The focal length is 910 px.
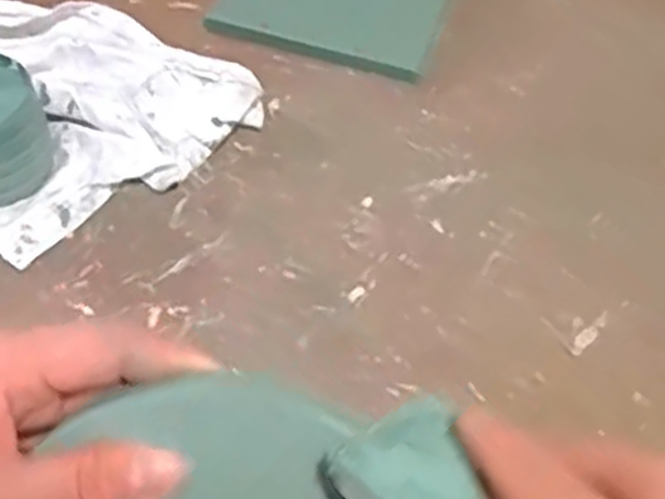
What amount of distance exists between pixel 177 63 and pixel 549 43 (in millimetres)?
248

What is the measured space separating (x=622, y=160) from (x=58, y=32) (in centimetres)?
36.5

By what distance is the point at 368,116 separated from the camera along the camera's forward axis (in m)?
0.581

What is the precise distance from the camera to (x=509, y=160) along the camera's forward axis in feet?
1.854

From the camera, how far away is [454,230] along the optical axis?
21.00 inches

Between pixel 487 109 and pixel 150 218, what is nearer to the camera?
pixel 150 218

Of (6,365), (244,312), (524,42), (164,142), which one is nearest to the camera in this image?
(6,365)

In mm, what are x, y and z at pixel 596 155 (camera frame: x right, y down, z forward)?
(163, -58, 570)

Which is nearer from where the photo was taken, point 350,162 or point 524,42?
point 350,162

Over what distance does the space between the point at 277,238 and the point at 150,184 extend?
0.272 feet

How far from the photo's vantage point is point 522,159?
56.7cm

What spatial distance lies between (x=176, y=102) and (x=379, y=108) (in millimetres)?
128

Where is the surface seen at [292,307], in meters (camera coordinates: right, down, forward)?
(-0.022, 0.032, 0.502)

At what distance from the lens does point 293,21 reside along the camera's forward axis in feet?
2.023

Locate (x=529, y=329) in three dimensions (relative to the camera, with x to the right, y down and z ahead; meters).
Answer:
(0.107, 0.044, 0.498)

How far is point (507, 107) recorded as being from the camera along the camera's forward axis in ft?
1.922

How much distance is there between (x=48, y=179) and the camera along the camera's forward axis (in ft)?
1.768

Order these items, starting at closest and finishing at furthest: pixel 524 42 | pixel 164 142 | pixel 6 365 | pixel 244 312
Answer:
1. pixel 6 365
2. pixel 244 312
3. pixel 164 142
4. pixel 524 42

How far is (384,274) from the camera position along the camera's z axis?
0.514 meters

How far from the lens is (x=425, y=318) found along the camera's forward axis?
49.9cm

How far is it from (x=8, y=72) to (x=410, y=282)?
25.9cm

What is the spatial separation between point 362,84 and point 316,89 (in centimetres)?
3.1

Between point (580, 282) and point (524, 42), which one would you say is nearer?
point (580, 282)
